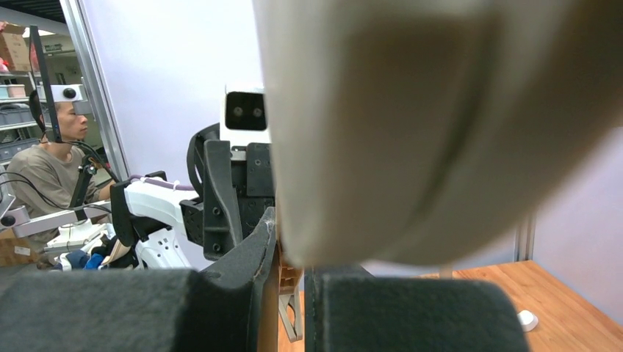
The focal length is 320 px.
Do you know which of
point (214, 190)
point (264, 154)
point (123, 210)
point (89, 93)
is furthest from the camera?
point (89, 93)

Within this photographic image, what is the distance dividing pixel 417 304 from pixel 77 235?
1550mm

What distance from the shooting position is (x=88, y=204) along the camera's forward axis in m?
0.758

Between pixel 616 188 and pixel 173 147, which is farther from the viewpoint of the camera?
pixel 173 147

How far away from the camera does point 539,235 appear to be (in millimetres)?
814

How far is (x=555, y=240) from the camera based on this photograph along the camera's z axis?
0.763 m

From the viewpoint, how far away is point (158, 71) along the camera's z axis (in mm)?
721

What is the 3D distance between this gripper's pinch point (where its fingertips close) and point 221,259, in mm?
68

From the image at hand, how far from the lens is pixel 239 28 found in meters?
0.698

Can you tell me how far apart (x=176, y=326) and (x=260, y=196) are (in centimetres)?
25.6

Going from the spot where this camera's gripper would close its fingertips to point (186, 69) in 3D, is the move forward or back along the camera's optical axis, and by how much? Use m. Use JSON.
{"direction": "forward", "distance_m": 0.572}

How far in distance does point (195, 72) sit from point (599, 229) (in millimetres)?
929

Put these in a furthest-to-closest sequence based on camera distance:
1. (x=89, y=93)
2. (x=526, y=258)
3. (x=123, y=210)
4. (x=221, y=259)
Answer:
(x=526, y=258) → (x=89, y=93) → (x=123, y=210) → (x=221, y=259)

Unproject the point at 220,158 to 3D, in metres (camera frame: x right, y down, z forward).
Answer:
(-0.073, -0.014, 0.264)

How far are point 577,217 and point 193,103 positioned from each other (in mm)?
908

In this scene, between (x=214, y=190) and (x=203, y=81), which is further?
(x=203, y=81)

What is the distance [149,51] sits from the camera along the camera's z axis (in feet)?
2.327

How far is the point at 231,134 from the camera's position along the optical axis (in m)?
0.305

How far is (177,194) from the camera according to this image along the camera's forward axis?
1.503 feet

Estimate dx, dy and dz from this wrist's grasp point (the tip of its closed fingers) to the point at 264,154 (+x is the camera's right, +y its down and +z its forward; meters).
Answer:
(-0.035, -0.038, 0.143)

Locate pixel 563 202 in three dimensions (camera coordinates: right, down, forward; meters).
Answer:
(0.591, 0.066, 0.727)

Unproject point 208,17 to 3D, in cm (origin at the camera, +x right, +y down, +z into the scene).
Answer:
(-22.1, -34.5, 69.1)

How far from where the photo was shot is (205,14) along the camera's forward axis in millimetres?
689

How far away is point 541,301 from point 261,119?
77.4 centimetres

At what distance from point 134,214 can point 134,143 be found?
28.9 centimetres

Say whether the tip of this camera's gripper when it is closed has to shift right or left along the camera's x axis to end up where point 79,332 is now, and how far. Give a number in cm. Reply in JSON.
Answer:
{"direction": "left", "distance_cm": 1.6}

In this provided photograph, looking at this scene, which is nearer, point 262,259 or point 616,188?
point 262,259
